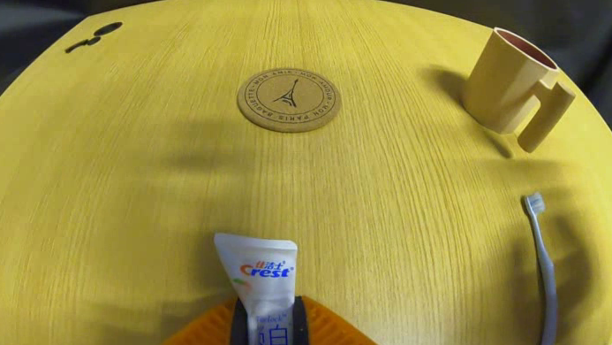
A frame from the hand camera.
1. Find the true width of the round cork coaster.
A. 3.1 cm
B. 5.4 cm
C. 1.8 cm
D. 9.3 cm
D.
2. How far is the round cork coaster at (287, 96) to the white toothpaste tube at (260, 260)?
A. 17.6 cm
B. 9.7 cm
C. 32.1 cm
A.
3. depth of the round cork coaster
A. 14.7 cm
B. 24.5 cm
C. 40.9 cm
B.
